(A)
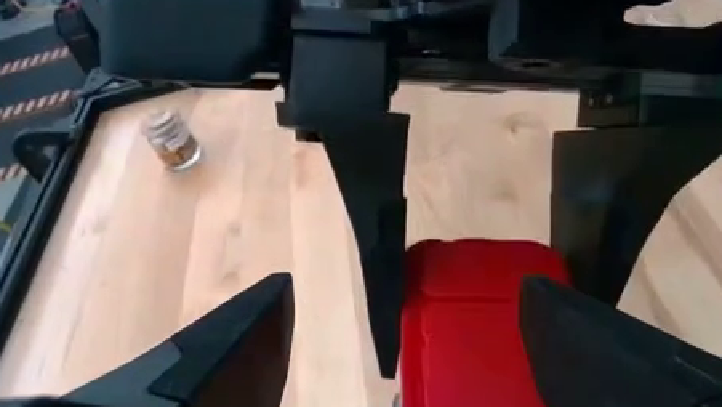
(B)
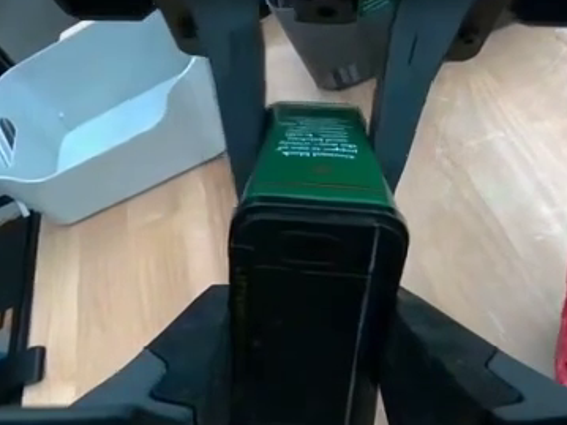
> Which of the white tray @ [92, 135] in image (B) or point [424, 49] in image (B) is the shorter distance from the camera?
Point [424, 49] in image (B).
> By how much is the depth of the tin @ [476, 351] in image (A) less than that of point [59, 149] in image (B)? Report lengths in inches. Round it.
14 inches.
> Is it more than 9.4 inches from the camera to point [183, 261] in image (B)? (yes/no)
Yes.
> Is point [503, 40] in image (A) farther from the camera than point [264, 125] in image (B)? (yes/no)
No.
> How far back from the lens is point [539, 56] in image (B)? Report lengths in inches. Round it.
13 inches.
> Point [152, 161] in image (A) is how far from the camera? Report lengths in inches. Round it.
22 inches.
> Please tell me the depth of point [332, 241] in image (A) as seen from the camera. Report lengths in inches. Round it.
17 inches.
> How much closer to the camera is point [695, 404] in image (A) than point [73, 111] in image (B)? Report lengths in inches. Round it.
16 inches.
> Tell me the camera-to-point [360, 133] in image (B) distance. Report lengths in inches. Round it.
5 inches.
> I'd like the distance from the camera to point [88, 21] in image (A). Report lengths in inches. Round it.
88 inches.
